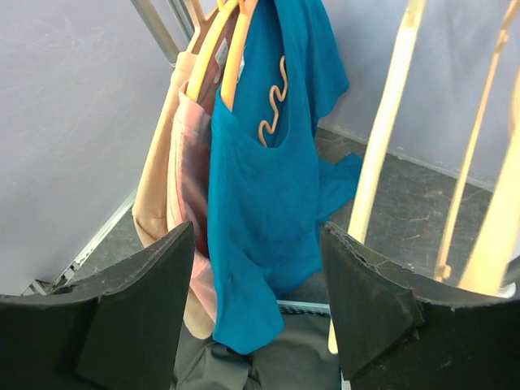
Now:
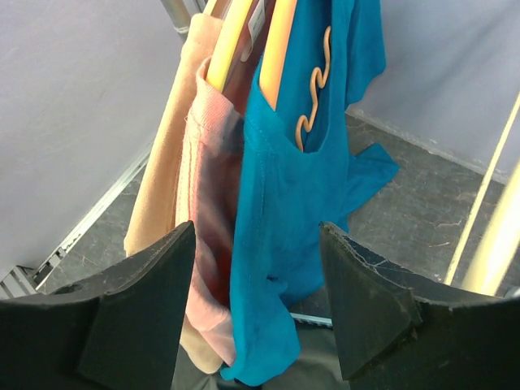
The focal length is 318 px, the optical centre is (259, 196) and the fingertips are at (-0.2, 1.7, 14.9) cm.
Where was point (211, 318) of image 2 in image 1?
[196, 266]
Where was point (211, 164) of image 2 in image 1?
[191, 150]
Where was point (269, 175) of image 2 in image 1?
[229, 154]
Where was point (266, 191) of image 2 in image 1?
[227, 165]
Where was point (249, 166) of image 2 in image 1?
[215, 149]
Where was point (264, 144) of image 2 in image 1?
[224, 132]
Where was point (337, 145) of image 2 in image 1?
[303, 147]
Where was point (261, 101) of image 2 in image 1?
[221, 105]
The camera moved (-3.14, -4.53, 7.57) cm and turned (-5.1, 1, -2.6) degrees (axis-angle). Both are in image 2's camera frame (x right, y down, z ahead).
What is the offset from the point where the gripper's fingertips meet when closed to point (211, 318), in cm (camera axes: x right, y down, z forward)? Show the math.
Match in image 1: (196, 266)
Lens distortion: small
Corrected for the turn = (196, 266) rotated by (5.1, -1, 2.6) degrees = (189, 234)
Parallax in y = 234 − 318 = -84 px
Pixels from centre = 234 − 196 = 38 px
Depth = (focal length × move down − pixels from centre × move ahead) / parallax = (318 × (-4.53) − 38 × 7.57) / (-84) = (-1440.54 − 287.66) / (-84) = -1728.2 / (-84) = 20.6 cm
Right of the camera = (x − centre x) × depth / focal length = (211 − 259) × 20.6 / 318 = -3.1 cm
Down from the camera = (y − centre y) × depth / focal length = (318 − 196) × 20.6 / 318 = 7.9 cm
Offset = (right, down, depth) − fingertips = (-3.1, 7.9, 20.6) − (-0.2, 1.7, 14.9) = (-2.9, 6.2, 5.7) cm
Is that point where the fingertips would close? no
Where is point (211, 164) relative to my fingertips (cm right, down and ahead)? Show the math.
Match in image 1: (191, 150)
Lens distortion: small
Corrected for the turn = (191, 150) rotated by (5.1, -1, 2.6) degrees = (187, 117)
Parallax in y = 117 − 164 = -47 px
Pixels from centre = 117 − 196 = -79 px
Depth = (focal length × move down − pixels from centre × move ahead) / parallax = (318 × (-4.53) − (-79) × 7.57) / (-47) = (-1440.54 − (-598.03)) / (-47) = -842.51 / (-47) = 17.9 cm
Right of the camera = (x − centre x) × depth / focal length = (211 − 259) × 17.9 / 318 = -2.7 cm
Down from the camera = (y − centre y) × depth / focal length = (164 − 196) × 17.9 / 318 = -1.8 cm
Offset = (right, down, depth) − fingertips = (-2.7, -1.8, 17.9) − (-0.2, 1.7, 14.9) = (-2.5, -3.5, 3.0) cm
Is that point where the fingertips would close? no
